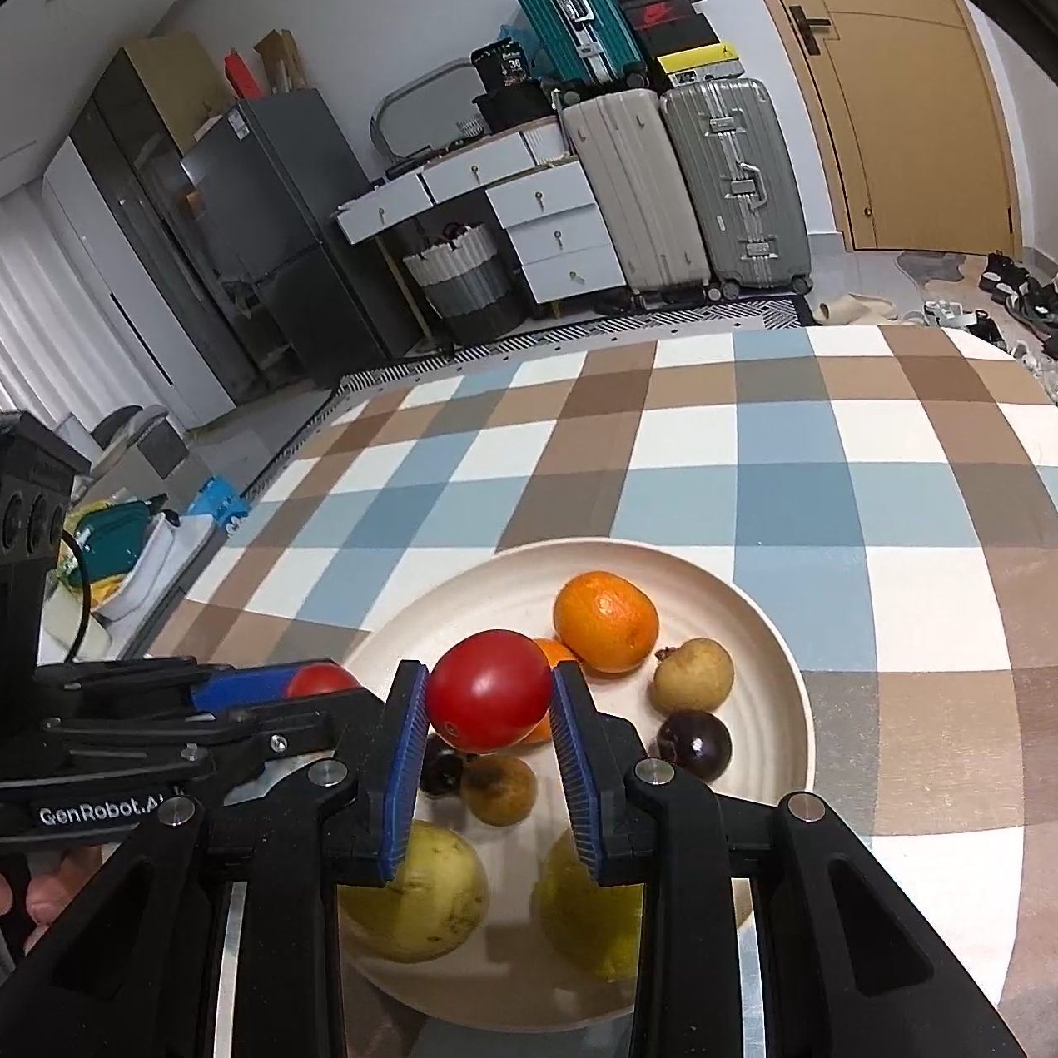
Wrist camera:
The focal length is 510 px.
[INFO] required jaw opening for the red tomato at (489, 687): 1.2 inches.
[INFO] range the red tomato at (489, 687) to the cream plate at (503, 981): 4.4 inches.
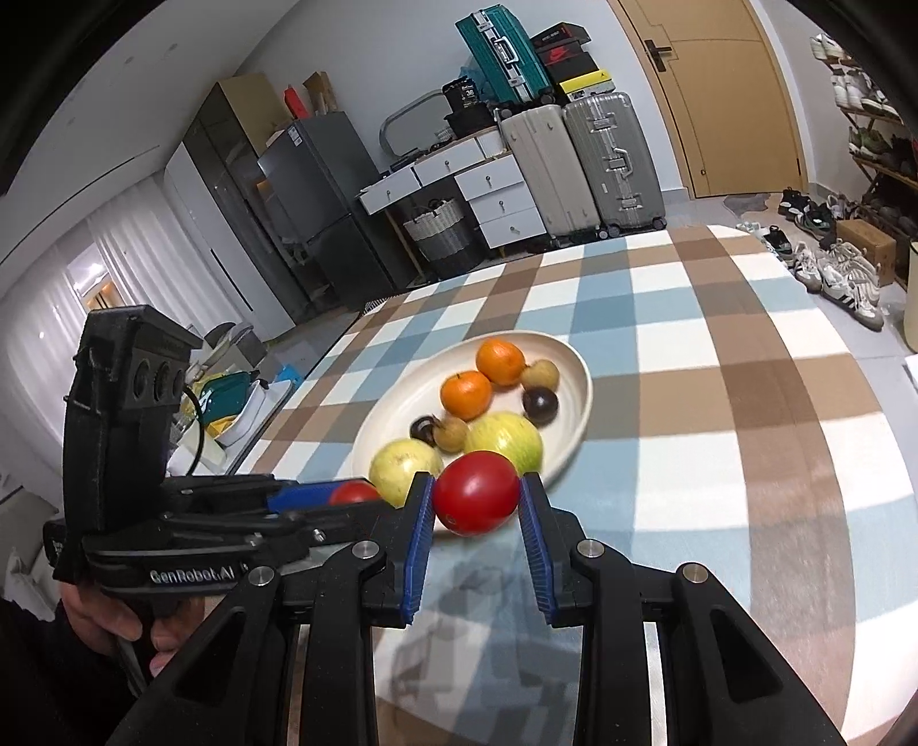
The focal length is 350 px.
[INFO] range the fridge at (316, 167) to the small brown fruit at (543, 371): 89.3 inches.
